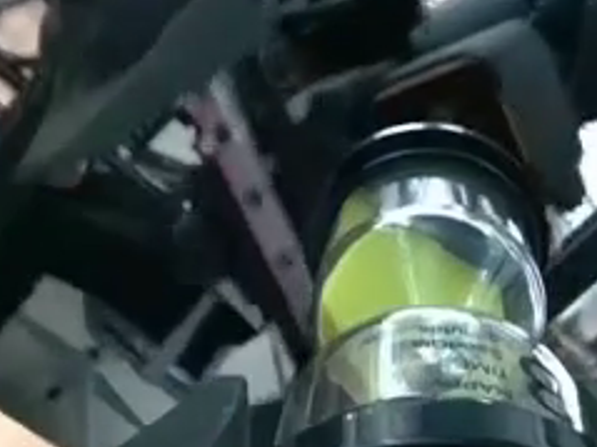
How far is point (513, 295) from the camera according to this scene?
0.117 m

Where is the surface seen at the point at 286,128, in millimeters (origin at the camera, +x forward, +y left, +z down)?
(235, 3, -27)

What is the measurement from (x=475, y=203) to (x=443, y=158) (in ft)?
0.048

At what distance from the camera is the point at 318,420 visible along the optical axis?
0.076 m

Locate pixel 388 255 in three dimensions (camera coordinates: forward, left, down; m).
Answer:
(0.120, -0.013, 0.005)

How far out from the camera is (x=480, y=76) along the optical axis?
219 millimetres

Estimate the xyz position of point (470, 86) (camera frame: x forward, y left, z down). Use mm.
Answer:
(220, -47, -37)

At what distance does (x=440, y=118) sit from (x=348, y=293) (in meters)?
0.119

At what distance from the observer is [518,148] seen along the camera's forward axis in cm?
21.7

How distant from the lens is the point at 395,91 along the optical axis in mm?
232

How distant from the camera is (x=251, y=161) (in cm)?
23.2

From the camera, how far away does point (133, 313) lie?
2.137 metres

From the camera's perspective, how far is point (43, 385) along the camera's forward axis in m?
2.243

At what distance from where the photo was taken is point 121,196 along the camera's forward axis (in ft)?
6.694
